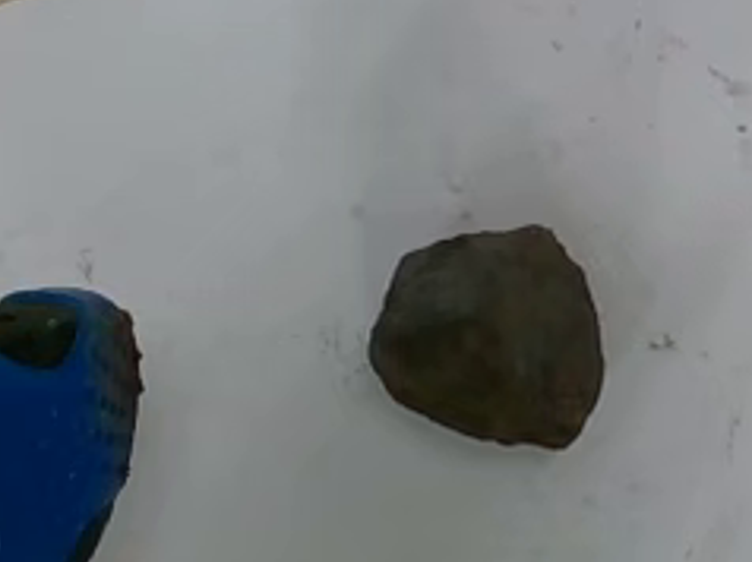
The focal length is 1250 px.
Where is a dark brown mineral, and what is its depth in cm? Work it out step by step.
Position in the image: (485, 342)
Opposite edges: (371, 337), (598, 337)
Size in the image = 598 - 371 = 227 px
Physical size: about 2.5 cm
Distance from the camera = focal length * physical size / size in the image = 1250 * 2.5 / 227 = 13.8 cm
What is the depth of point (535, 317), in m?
0.132
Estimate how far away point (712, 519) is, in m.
0.155
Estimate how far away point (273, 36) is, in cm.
13.6
